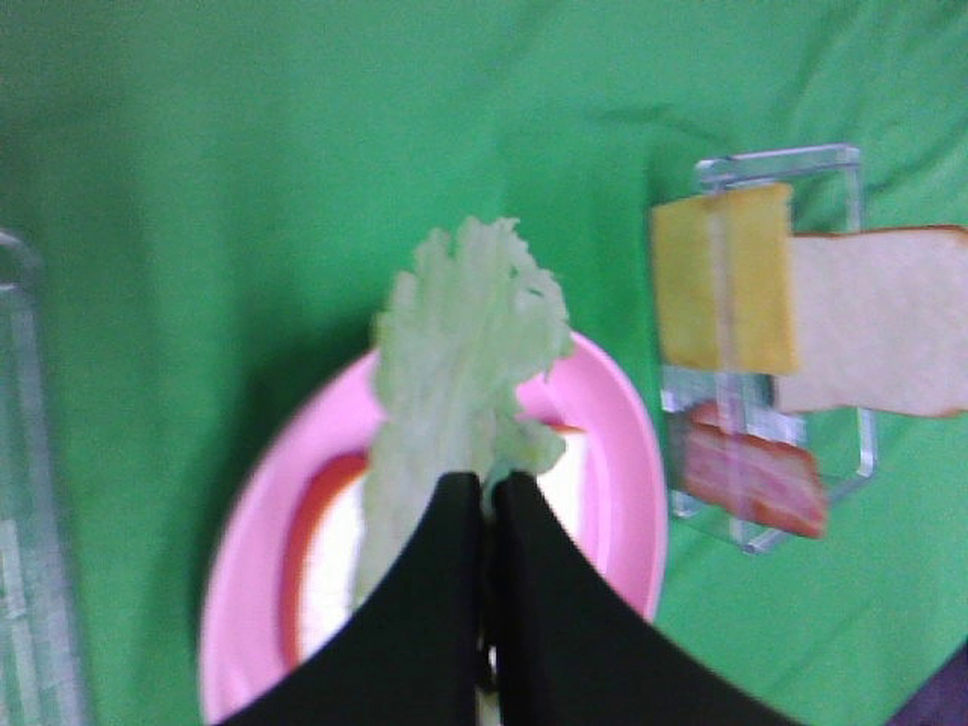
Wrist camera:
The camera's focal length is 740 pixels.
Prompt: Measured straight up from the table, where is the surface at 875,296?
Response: 65 mm.

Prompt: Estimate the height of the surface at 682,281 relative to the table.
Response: 22 mm.

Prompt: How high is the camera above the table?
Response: 258 mm.

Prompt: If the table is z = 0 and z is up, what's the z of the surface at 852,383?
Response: 50 mm.

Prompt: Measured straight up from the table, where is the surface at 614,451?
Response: 21 mm.

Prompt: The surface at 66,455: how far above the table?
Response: 0 mm.

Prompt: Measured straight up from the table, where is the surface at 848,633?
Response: 0 mm.

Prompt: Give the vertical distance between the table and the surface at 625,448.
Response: 25 mm.

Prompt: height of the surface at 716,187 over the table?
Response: 45 mm.

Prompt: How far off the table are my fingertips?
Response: 162 mm.

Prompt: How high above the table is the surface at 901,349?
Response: 76 mm.

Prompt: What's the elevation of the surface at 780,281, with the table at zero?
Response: 78 mm.

